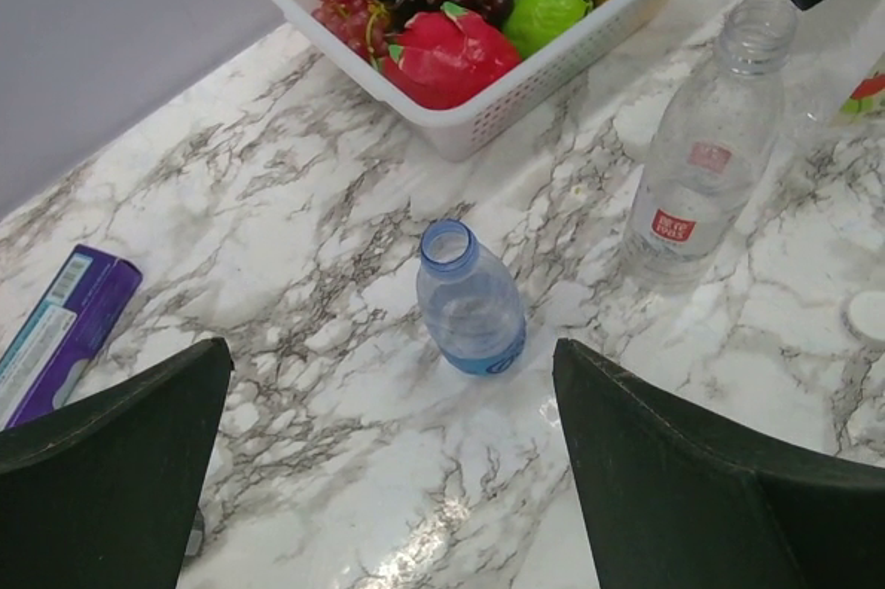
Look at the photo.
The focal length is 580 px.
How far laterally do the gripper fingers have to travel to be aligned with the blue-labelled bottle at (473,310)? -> 0.041 m to the right
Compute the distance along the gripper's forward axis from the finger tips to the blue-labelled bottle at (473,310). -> approximately 0.119 m
